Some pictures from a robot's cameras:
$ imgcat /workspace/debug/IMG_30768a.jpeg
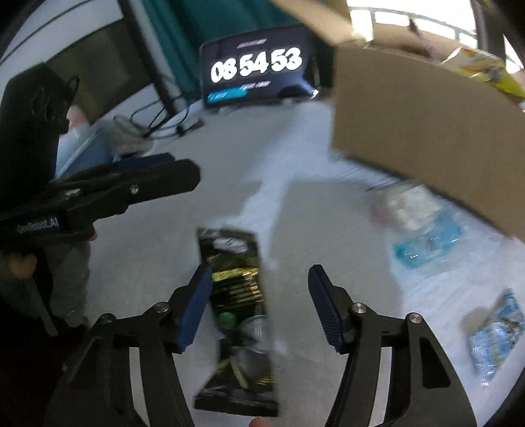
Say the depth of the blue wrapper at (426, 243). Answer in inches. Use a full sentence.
The range from the camera to the blue wrapper at (426, 243) is 4.5 inches.
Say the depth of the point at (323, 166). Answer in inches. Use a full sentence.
Measured from the camera, the point at (323, 166) is 8.5 inches away.
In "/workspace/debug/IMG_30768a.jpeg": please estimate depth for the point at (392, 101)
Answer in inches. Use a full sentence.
The scene depth at the point at (392, 101) is 4.8 inches.
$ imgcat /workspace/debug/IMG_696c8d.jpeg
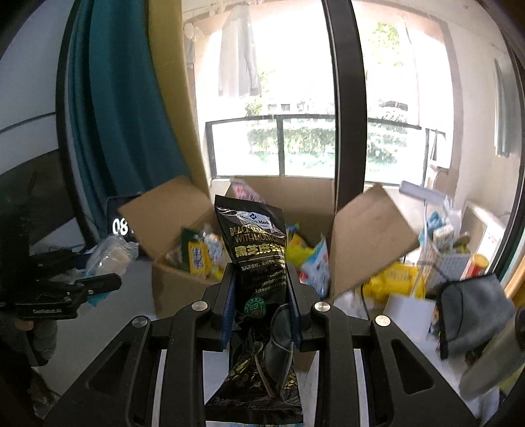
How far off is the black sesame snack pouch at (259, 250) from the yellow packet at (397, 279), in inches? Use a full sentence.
In the real scene, the yellow packet at (397, 279) and the black sesame snack pouch at (259, 250) are separated by 12.7 inches, point to point.
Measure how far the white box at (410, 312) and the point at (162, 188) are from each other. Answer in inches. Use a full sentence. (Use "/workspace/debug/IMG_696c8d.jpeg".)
Taking depth into account, the white box at (410, 312) and the point at (162, 188) are 19.7 inches apart.
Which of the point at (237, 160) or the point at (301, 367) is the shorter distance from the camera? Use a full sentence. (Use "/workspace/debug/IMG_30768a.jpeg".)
Out of the point at (237, 160) and the point at (301, 367), closest to the camera is the point at (301, 367).
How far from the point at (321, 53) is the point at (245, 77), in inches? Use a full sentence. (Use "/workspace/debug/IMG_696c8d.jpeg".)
Measured point to point, the point at (245, 77) and the point at (321, 53) are 38.2 inches apart.
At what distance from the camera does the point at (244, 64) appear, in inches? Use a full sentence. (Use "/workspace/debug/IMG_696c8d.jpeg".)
From where the picture was taken, the point at (244, 64) is about 37.6 inches away.
